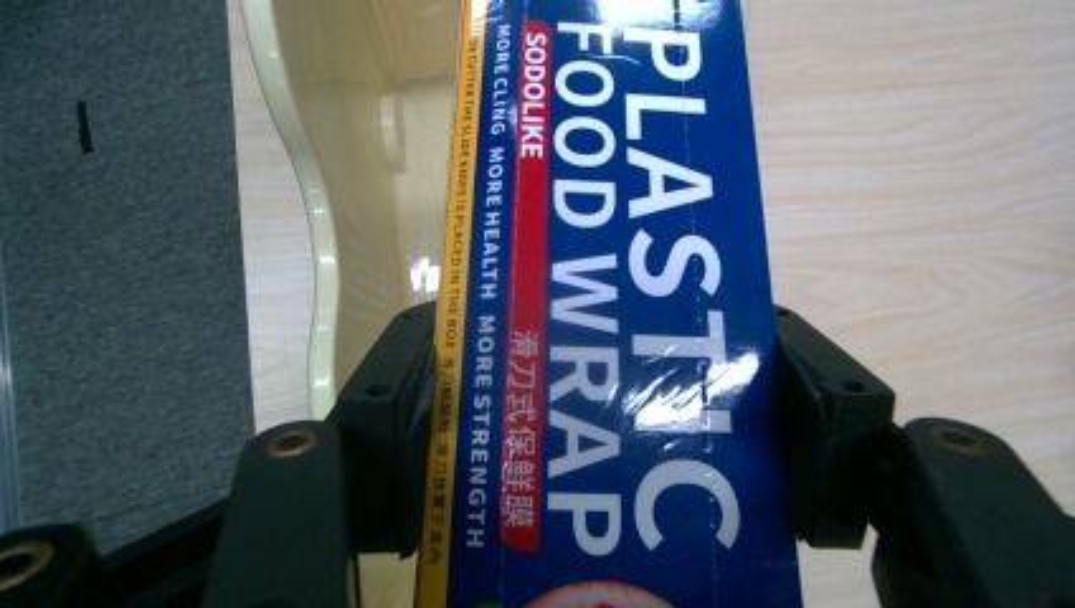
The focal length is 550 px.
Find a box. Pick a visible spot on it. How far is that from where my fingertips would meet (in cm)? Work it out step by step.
Where the fingertips would meet: at (584, 340), depth ≈ 11.4 cm
Box: at (607, 487), depth ≈ 8.0 cm
Ahead = object depth - fingertip depth = 8.0 - 11.4 = -3.4 cm
Right of the fingertips ≈ 0.0 cm
Down from the fingertips ≈ 1.9 cm
Distance = √(ahead² + right² + down²) = √((-3.4)² + 0.0² + 1.9²) = 3.9 cm
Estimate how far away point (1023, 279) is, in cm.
42.0
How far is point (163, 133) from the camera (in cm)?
100.2
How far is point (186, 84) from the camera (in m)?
1.017
